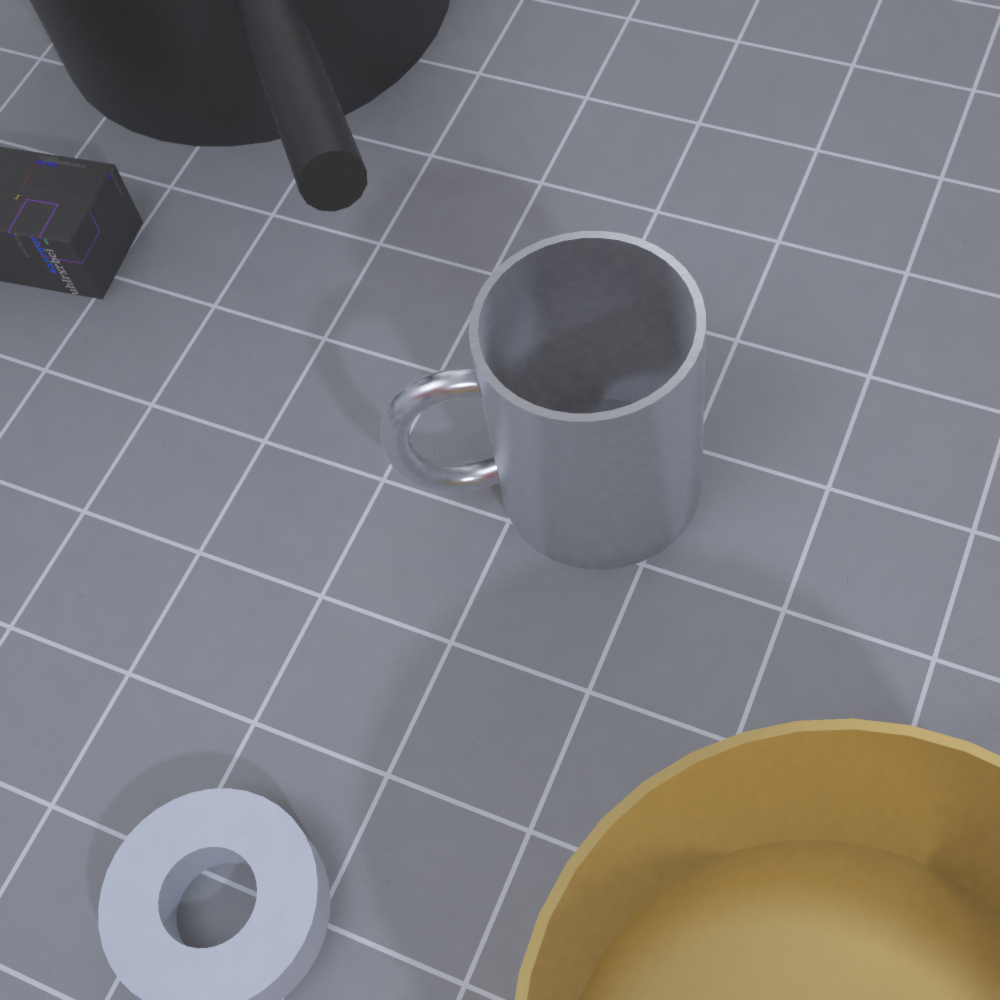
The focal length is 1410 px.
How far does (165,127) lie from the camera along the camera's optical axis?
24.96 inches

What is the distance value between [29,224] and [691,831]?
36.2cm

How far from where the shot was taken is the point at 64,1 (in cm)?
58.5

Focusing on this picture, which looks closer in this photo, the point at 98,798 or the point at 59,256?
the point at 98,798

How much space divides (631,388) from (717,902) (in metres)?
0.192

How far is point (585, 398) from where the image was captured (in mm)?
541

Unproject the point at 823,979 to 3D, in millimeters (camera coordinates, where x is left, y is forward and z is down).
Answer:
(-98, 427, 146)

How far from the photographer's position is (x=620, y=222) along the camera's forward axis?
1.935 ft

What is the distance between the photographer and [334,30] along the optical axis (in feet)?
1.966

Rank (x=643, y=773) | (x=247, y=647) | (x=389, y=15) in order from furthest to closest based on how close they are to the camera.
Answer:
(x=389, y=15)
(x=247, y=647)
(x=643, y=773)

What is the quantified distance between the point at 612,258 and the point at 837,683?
16.3 centimetres

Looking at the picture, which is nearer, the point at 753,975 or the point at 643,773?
the point at 753,975

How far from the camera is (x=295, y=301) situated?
0.588 meters

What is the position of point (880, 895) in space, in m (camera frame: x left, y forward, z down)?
(-0.118, 0.437, 0.123)

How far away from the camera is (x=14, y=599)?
530mm

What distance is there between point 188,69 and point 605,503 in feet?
0.920

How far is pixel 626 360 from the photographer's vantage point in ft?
1.694

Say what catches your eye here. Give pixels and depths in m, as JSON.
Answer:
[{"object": "mug", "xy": [578, 357], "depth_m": 0.517}]
